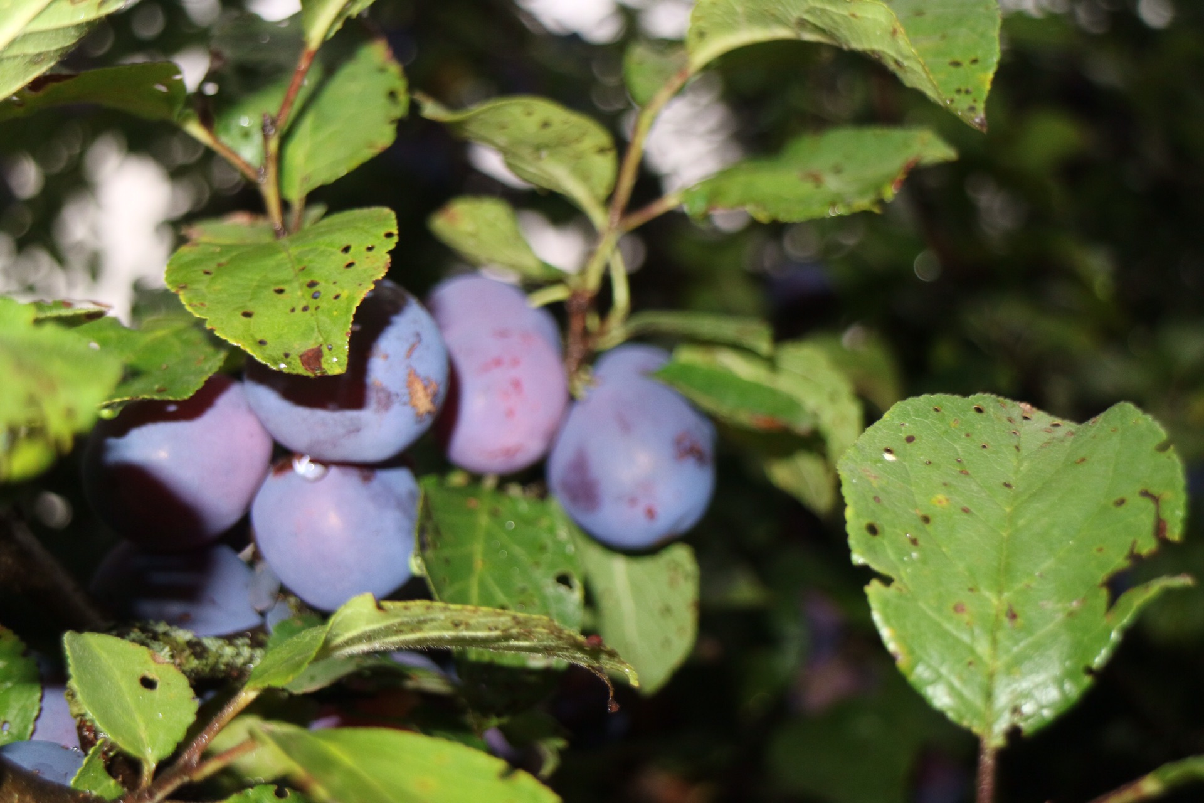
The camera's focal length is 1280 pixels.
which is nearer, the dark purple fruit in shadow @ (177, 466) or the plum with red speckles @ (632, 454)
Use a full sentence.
Looking at the dark purple fruit in shadow @ (177, 466) and the plum with red speckles @ (632, 454), the camera sits closer to the dark purple fruit in shadow.
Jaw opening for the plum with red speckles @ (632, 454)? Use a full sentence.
In reality, the plum with red speckles @ (632, 454) is 3.2 cm wide.
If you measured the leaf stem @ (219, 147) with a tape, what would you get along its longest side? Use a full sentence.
The longest side of the leaf stem @ (219, 147) is approximately 1.7 cm.
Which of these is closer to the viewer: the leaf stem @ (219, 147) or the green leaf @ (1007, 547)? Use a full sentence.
Of the two, the leaf stem @ (219, 147) and the green leaf @ (1007, 547), the one nearest the camera is the green leaf.
